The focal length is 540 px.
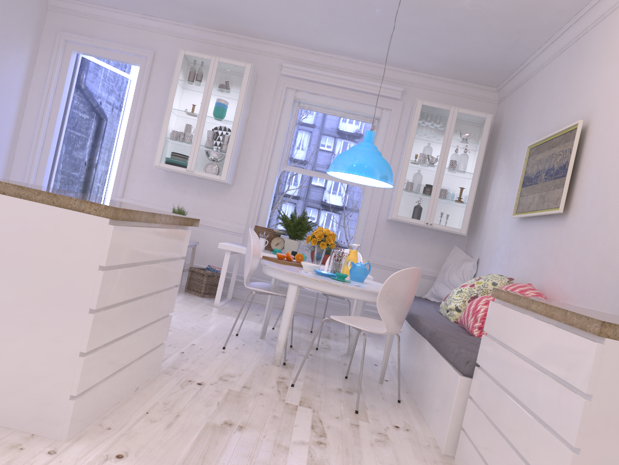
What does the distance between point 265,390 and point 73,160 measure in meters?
4.97

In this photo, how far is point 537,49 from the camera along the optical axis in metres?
4.77

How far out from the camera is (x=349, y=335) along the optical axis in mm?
4618

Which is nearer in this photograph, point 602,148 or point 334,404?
point 334,404

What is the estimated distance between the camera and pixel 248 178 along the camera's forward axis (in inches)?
243

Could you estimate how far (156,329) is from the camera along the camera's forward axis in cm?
268

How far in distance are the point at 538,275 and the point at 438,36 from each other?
2436mm

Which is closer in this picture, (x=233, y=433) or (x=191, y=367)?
(x=233, y=433)

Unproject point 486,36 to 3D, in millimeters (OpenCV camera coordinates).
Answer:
(1561, -1725, 4715)

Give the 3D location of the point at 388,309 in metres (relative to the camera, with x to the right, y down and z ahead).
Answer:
(0.45, 0.43, 3.03)

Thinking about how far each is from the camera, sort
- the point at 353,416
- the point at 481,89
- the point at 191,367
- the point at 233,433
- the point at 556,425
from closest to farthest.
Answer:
1. the point at 556,425
2. the point at 233,433
3. the point at 353,416
4. the point at 191,367
5. the point at 481,89

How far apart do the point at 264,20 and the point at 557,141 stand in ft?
10.5

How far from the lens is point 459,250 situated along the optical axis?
5829 mm

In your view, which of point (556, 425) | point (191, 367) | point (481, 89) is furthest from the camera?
point (481, 89)

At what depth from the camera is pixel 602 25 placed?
369cm

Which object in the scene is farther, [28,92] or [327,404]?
[28,92]

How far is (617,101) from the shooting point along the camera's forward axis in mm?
3228

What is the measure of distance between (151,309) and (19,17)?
491 cm

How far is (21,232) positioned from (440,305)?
3.38 m

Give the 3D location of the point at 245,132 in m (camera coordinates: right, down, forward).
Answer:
(-0.73, -1.15, 6.17)

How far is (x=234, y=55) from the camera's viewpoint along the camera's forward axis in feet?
20.3

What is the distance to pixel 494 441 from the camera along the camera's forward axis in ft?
6.91

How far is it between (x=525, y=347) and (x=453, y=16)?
3.35m
